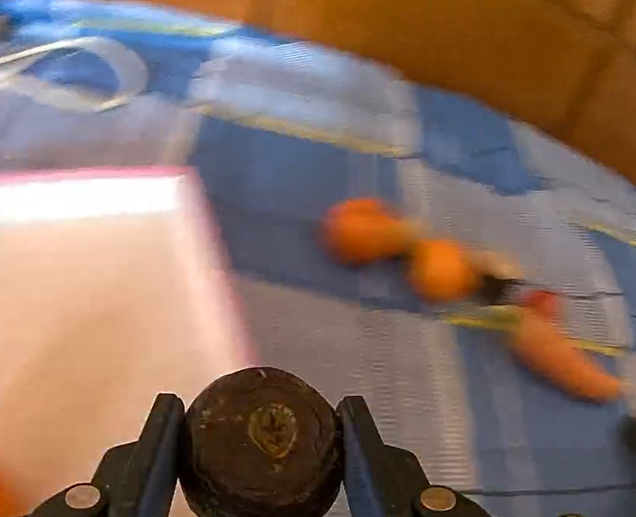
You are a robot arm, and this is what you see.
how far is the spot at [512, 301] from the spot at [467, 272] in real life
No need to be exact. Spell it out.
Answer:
Six centimetres
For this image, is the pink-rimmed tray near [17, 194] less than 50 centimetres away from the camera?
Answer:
Yes
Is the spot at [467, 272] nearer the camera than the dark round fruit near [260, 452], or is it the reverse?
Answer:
The dark round fruit near [260, 452]
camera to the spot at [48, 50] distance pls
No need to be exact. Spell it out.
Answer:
Thirty-six centimetres
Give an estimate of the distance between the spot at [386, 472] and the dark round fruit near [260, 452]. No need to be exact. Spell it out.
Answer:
Three centimetres
